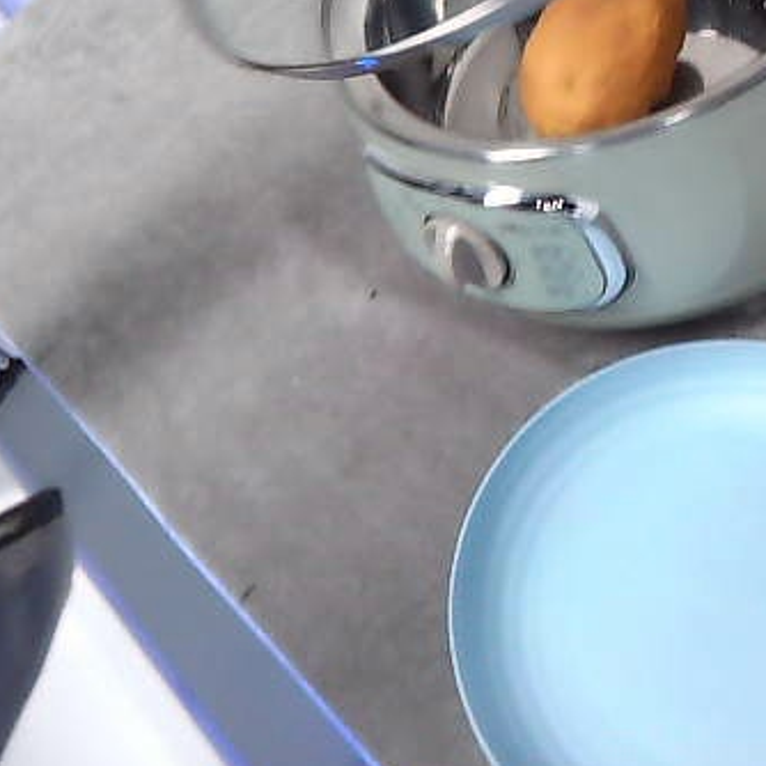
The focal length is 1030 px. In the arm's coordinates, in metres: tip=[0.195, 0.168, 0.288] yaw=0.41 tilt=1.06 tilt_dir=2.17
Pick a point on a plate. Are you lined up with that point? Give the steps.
Plate: pixel (735, 599)
Going straight down, the gripper lands: below the image
Error right in the image ≈ 0.030 m
Error up in the image ≈ 0.091 m
Image right, in the arm's axes = (cos(yaw), sin(yaw)) = (cos(0.41), sin(0.41)) = (0.917, 0.399)
Image up, in the arm's axes = (-sin(yaw), cos(yaw)) = (-0.399, 0.917)
Move = error right × image right + error up × image up = 0.030 × (0.917, 0.399) + 0.091 × (-0.399, 0.917) = (-0.009, 0.095) m
Target = tip + move = (0.195, 0.168) + (-0.009, 0.095) = (0.186, 0.263) m
Length of the move = √((-0.009)² + 0.095²) = 0.095 m
Lined up (within 0.02 m)? 0.095 ≥ 0.02, so no
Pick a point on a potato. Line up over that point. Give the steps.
Potato: pixel (604, 44)
Going straight down, the gripper lands: below the image
Error right in the image ≈ 0.019 m
Error up in the image ≈ 0.285 m
Image right, in the arm's axes = (cos(yaw), sin(yaw)) = (cos(0.41), sin(0.41)) = (0.917, 0.399)
Image up, in the arm's axes = (-sin(yaw), cos(yaw)) = (-0.399, 0.917)
Move = error right × image right + error up × image up = 0.019 × (0.917, 0.399) + 0.285 × (-0.399, 0.917) = (-0.096, 0.269) m
Target = tip + move = (0.195, 0.168) + (-0.096, 0.269) = (0.099, 0.437) m
Length of the move = √((-0.096)² + 0.269²) = 0.286 m
Lined up before the move (within 0.02 m)? 0.286 ≥ 0.02, so no
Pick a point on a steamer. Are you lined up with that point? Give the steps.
Steamer: pixel (693, 115)
Going straight down, the gripper lands: below the image
Error right in the image ≈ 0.047 m
Error up in the image ≈ 0.203 m
Image right, in the arm's axes = (cos(yaw), sin(yaw)) = (cos(0.41), sin(0.41)) = (0.917, 0.399)
Image up, in the arm's axes = (-sin(yaw), cos(yaw)) = (-0.399, 0.917)
Move = error right × image right + error up × image up = 0.047 × (0.917, 0.399) + 0.203 × (-0.399, 0.917) = (-0.038, 0.205) m
Target = tip + move = (0.195, 0.168) + (-0.038, 0.205) = (0.157, 0.373) m
Length of the move = √((-0.038)² + 0.205²) = 0.208 m
Lined up (within 0.02 m)? 0.208 ≥ 0.02, so no
